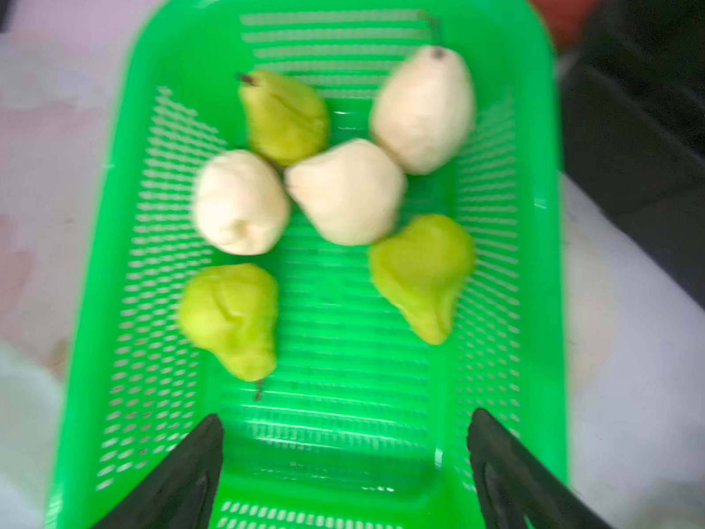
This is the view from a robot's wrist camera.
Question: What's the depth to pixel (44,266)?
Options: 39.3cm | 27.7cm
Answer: 27.7cm

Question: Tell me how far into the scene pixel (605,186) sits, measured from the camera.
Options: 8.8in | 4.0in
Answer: 8.8in

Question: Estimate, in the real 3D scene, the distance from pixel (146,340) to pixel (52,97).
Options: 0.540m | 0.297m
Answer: 0.297m

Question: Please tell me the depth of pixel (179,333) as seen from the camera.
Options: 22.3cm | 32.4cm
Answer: 22.3cm

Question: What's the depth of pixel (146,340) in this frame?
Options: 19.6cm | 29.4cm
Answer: 19.6cm

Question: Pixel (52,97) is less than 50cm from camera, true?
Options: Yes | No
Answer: Yes

